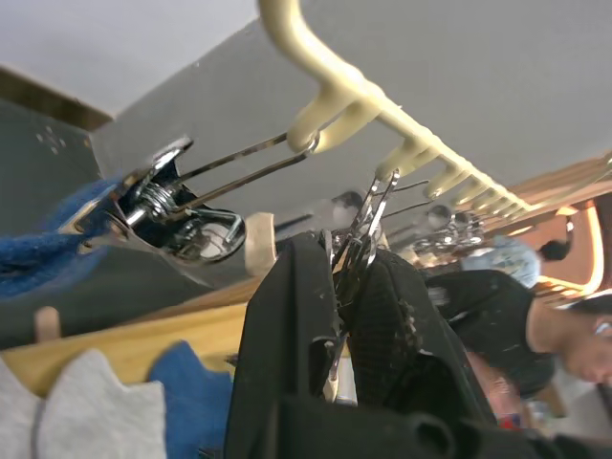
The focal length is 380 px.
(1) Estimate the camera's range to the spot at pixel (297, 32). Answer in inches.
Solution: About 3.6 inches from the camera.
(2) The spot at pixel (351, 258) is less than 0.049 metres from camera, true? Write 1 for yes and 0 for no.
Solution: 0
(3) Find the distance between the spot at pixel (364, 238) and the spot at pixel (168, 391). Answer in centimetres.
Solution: About 27.1 centimetres, straight-line.
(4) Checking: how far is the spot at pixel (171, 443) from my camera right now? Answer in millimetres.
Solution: 276 millimetres, roughly.
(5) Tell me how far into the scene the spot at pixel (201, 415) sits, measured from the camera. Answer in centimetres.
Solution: I'd estimate 30.6 centimetres.
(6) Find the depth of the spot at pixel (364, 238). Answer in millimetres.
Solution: Roughly 91 millimetres from the viewpoint.
